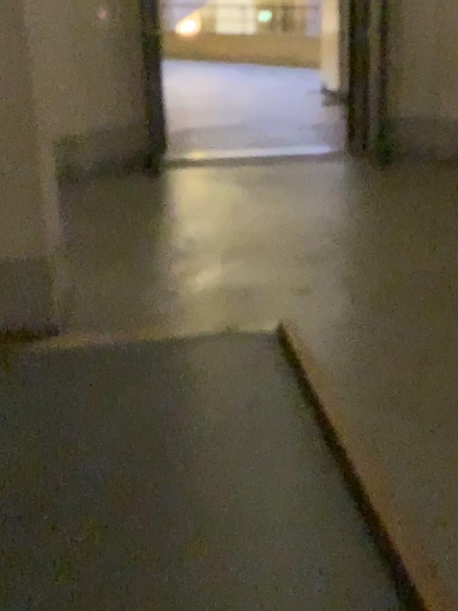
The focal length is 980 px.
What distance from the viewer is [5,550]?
2.34 metres

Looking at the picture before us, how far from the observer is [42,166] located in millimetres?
4108

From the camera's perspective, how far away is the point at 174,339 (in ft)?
13.1

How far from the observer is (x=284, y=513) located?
2441mm

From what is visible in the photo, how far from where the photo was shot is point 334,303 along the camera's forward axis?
14.5 feet

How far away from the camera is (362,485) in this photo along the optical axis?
2.40 meters

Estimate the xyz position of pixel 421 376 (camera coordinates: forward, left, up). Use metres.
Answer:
(3.63, -0.72, -0.27)

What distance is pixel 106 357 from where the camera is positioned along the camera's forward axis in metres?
3.78

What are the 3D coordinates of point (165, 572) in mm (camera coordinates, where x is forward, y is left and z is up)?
(2189, 137, -586)

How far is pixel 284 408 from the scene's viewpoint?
3152mm

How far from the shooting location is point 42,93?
450 centimetres

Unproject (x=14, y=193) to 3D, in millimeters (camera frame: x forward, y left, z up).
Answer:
(4072, 870, 457)
